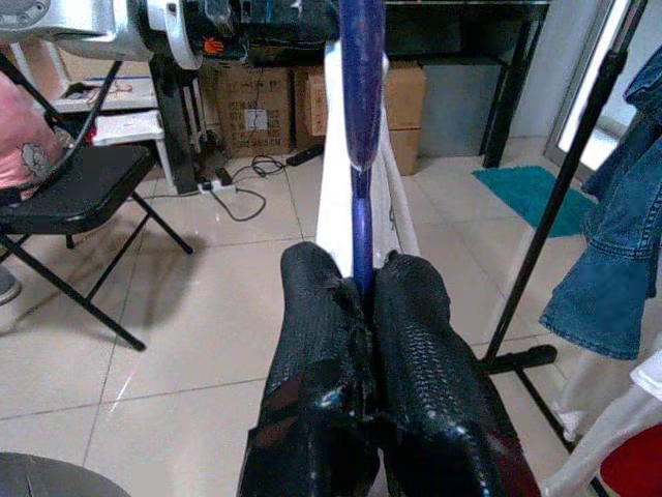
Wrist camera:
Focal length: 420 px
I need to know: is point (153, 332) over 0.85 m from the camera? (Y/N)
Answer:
Y
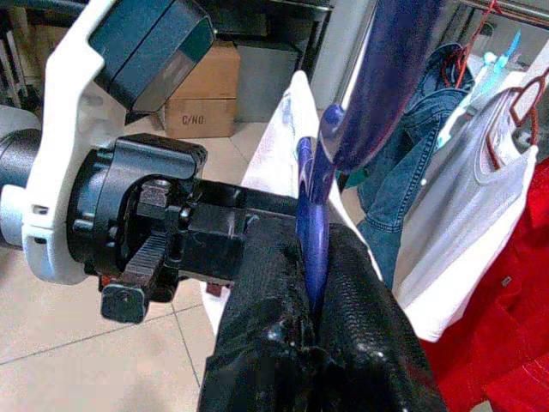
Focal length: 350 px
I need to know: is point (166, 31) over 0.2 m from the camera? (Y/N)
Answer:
N
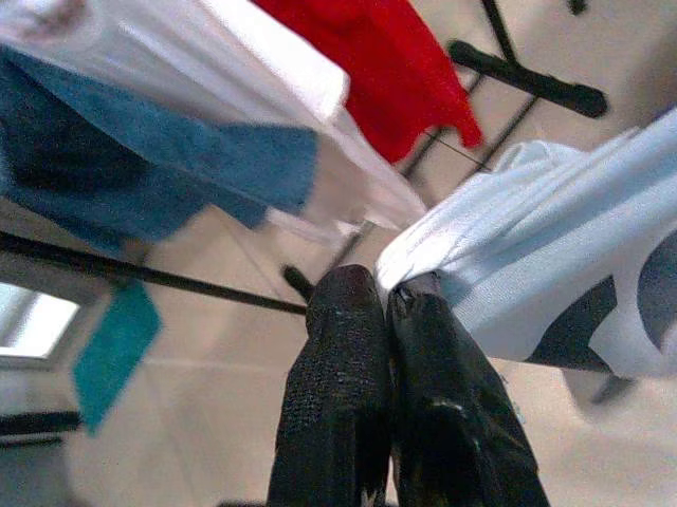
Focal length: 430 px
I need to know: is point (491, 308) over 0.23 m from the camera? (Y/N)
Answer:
N
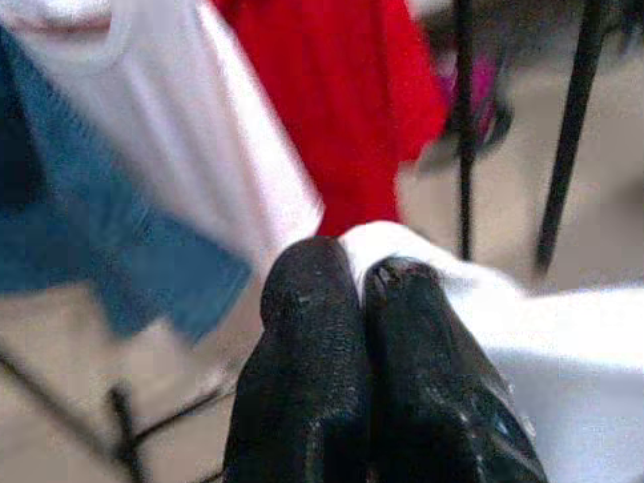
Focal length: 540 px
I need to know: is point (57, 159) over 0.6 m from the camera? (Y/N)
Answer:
N
